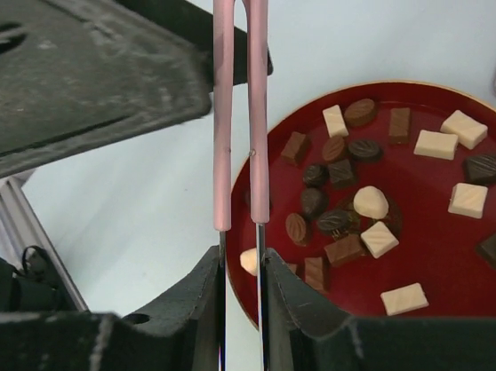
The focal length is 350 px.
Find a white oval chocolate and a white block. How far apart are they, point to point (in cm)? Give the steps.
White oval chocolate: at (369, 203), depth ≈ 34.0 cm
White block: at (468, 197), depth ≈ 30.4 cm
Difference in the image plane ≈ 7.5 cm
Depth difference = 34.0 - 30.4 = 3.6 cm
Total distance = sqrt(difference in the image plane^2 + depth difference^2) = sqrt(7.5^2 + 3.6^2) = 8.3 cm
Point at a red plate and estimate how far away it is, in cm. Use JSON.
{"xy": [436, 256], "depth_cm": 31.4}
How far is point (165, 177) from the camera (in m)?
0.495
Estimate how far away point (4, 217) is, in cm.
63.0
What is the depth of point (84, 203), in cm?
55.6
